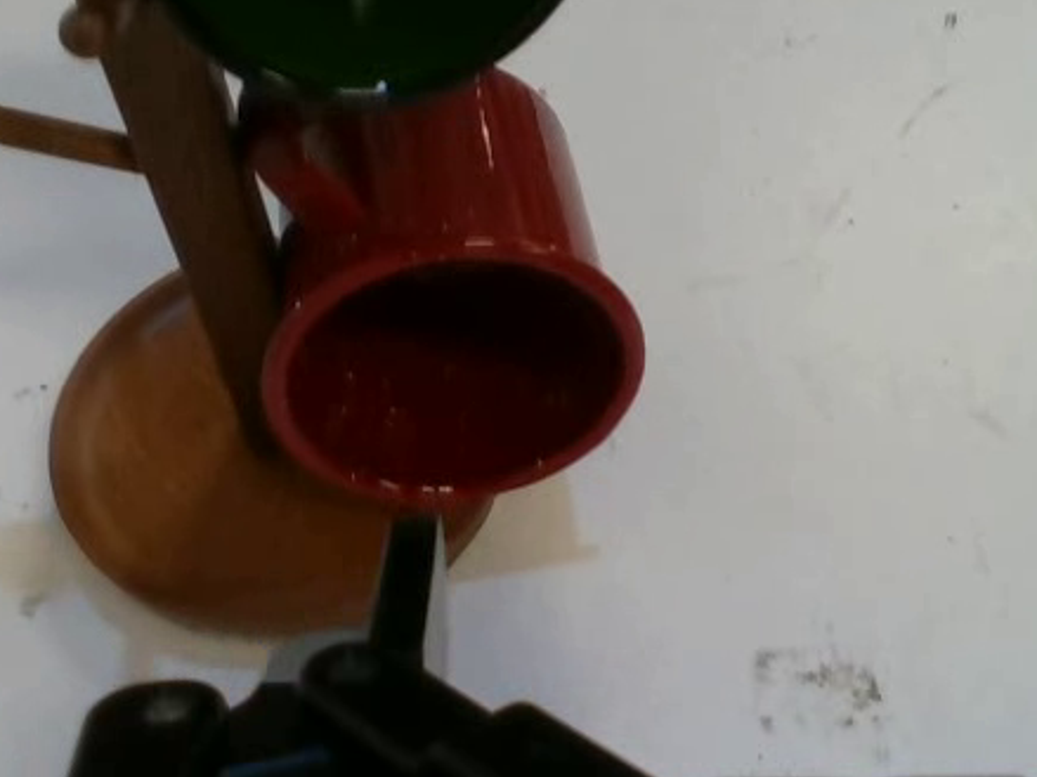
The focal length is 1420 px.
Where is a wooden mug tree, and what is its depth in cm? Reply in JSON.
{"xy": [180, 499], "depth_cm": 44.2}
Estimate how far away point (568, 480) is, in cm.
45.1
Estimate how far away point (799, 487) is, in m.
0.44
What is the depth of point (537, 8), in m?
0.29
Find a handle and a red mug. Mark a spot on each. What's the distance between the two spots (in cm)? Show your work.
Handle: pixel (291, 149), depth ≈ 34.3 cm
Red mug: pixel (459, 350), depth ≈ 43.6 cm
Difference in the image plane ≈ 6.4 cm
Depth difference = 43.6 - 34.3 = 9.3 cm
Distance = √(difference in the image plane² + depth difference²) = √(6.4² + 9.3²) = 11.3 cm
